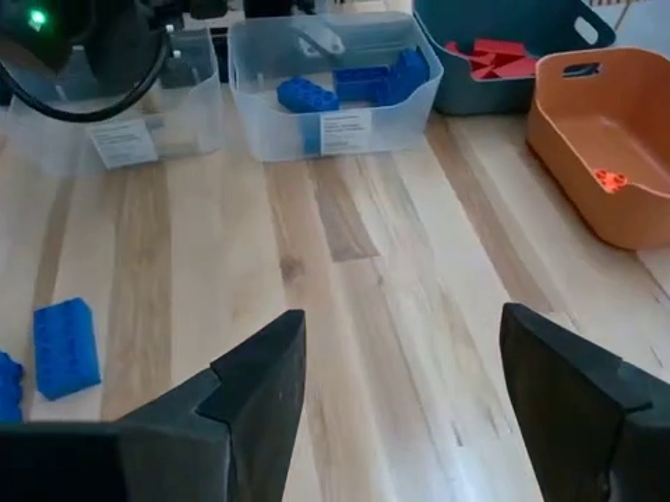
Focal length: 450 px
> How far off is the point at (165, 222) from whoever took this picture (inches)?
It's about 16.2in away.
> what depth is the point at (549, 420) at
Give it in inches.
Roughly 3.1in from the viewpoint.
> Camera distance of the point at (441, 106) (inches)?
Roughly 19.7in.
